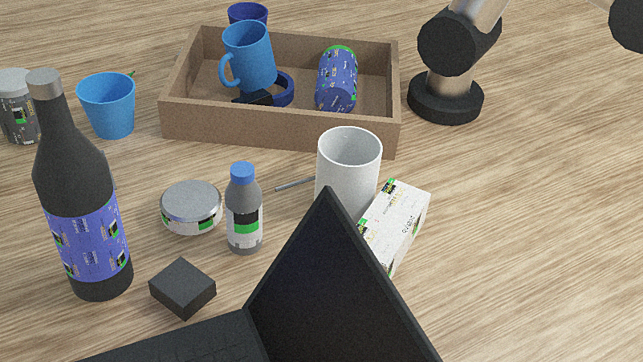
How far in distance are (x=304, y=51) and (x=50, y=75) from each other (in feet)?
2.05

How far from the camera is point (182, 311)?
2.328 ft

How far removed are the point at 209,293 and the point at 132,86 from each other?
1.289 feet

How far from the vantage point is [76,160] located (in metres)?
0.61

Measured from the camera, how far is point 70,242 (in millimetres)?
662

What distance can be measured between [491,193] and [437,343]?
0.30 meters

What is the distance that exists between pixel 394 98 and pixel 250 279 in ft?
1.28

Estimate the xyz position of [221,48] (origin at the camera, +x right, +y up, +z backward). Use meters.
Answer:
(-0.189, 0.252, -1.139)

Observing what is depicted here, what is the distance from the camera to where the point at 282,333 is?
0.66 metres

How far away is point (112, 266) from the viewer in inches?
27.97

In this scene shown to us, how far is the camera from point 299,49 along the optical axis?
3.698 feet

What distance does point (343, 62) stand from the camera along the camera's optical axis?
1047mm

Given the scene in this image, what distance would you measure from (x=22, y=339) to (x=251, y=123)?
1.440 ft

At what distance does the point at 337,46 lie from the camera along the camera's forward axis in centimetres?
109.1

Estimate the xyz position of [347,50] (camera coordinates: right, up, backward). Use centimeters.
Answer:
(4.7, 23.5, -107.9)

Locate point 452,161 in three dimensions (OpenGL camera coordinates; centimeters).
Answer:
(21.6, 3.2, -97.9)

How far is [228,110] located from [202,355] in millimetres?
398

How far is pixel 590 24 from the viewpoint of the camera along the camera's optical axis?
137.9 centimetres
